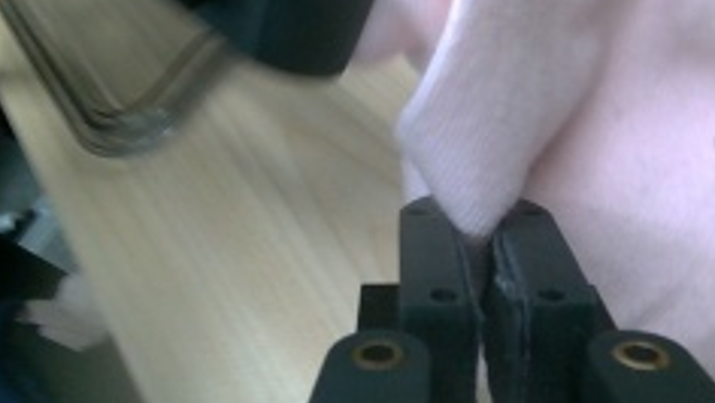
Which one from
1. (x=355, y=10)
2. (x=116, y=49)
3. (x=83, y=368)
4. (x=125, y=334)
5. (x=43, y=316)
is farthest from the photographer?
(x=43, y=316)

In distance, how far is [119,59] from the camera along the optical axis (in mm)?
218

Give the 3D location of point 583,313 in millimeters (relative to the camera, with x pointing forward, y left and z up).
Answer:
(68, -24, -12)

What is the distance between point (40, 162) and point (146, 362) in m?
0.09

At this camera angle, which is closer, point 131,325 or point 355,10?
point 355,10

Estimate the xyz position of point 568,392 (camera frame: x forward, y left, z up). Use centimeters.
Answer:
(7.0, -2.3, -2.1)

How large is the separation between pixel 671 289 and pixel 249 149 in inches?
4.60

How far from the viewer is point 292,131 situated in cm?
17.1

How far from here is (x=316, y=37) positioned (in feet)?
0.28

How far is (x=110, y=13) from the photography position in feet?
0.76

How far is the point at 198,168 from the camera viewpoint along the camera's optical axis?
185 mm

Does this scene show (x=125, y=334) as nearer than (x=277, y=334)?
No

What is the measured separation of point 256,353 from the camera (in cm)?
15.3

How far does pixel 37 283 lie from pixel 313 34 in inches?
16.84

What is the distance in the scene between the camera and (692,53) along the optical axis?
0.09m

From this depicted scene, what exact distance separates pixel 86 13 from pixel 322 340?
16.1 cm

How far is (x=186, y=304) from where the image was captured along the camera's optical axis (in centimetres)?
16.9
